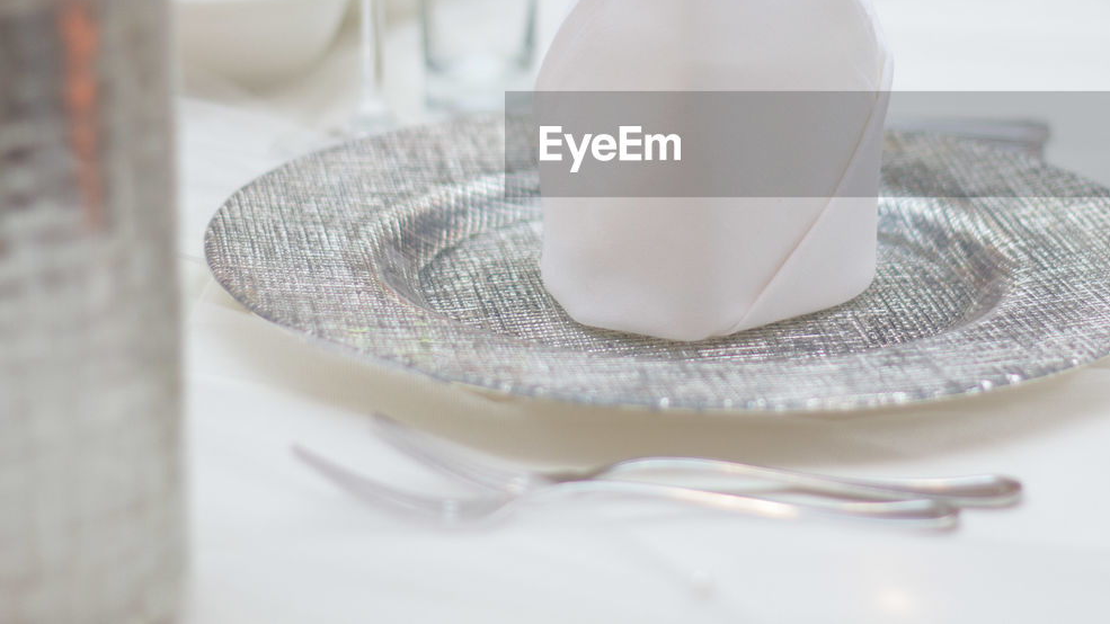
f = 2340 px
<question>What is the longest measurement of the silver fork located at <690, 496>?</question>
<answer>Estimated 18.4 cm.</answer>
